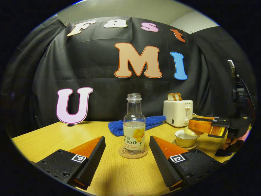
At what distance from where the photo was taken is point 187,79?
0.582 meters

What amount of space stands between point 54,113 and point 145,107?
696 mm

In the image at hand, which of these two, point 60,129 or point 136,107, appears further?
point 60,129

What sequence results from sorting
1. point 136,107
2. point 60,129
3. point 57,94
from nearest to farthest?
point 136,107 < point 60,129 < point 57,94

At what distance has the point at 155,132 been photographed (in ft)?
1.224

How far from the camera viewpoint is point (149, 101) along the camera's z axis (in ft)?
1.911

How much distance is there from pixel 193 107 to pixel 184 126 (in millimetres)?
312

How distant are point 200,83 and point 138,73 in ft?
1.697

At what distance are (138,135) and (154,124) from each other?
28.5 cm

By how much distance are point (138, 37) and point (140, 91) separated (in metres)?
0.516

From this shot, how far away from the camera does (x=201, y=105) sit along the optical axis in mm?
530

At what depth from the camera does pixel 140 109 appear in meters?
0.217

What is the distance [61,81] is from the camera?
0.475 m

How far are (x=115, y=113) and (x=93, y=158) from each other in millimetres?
477

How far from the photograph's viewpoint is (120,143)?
27.0cm

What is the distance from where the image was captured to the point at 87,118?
1.704 ft

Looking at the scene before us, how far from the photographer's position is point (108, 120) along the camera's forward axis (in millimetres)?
535

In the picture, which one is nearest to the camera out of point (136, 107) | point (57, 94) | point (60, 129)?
point (136, 107)

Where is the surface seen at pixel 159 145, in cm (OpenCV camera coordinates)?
(4.2, 7.5, 9.8)

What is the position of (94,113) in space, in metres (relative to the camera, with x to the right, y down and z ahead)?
(-0.232, 0.113, 0.526)

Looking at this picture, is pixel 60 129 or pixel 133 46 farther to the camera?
pixel 133 46

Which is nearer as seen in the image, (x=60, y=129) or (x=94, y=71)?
(x=60, y=129)

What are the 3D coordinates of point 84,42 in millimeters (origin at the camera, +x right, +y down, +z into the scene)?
(-359, -502, 479)
